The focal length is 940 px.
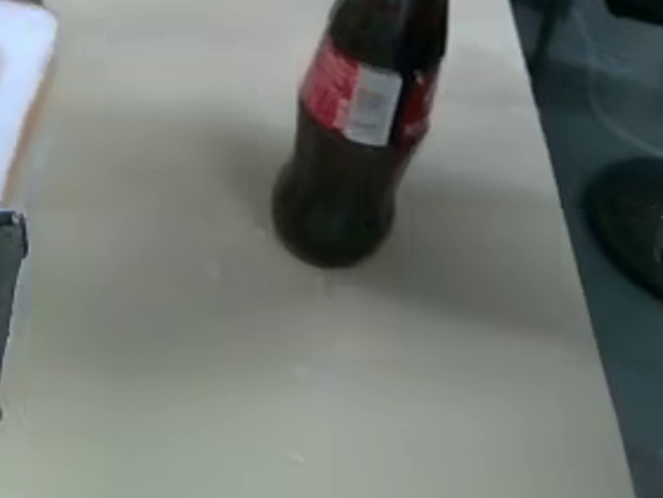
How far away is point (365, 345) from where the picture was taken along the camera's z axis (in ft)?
1.300

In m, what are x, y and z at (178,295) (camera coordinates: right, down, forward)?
(-0.064, 0.019, 0.388)

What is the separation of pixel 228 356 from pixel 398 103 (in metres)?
0.120

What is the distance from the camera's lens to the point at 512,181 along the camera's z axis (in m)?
0.495

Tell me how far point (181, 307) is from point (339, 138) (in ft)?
0.310

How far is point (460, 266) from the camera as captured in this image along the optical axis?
44.2 centimetres

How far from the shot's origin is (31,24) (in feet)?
1.083

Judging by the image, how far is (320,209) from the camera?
40.0cm

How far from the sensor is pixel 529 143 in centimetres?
51.9

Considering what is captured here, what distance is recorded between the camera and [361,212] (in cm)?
40.2

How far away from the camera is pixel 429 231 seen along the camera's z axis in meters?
0.453

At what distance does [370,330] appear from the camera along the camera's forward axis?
1.318ft

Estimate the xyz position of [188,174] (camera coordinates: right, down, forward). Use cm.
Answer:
(-6.8, -3.5, 43.6)

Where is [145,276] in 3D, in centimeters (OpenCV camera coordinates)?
(-7.8, 1.1, 39.0)
